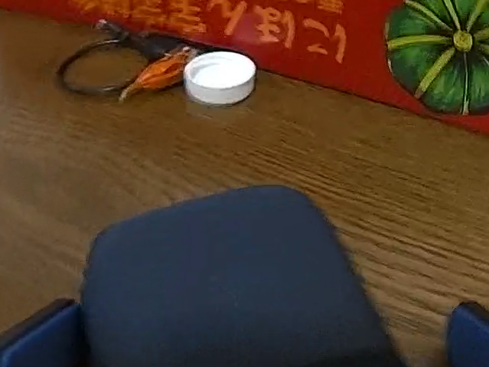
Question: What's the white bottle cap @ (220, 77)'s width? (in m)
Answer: About 0.031 m.

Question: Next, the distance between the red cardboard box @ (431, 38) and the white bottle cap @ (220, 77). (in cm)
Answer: Best guess: 9.1 cm.

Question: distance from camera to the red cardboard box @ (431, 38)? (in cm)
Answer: Around 21.3 cm.

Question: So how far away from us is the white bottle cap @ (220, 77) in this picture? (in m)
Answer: Somewhere near 0.244 m.

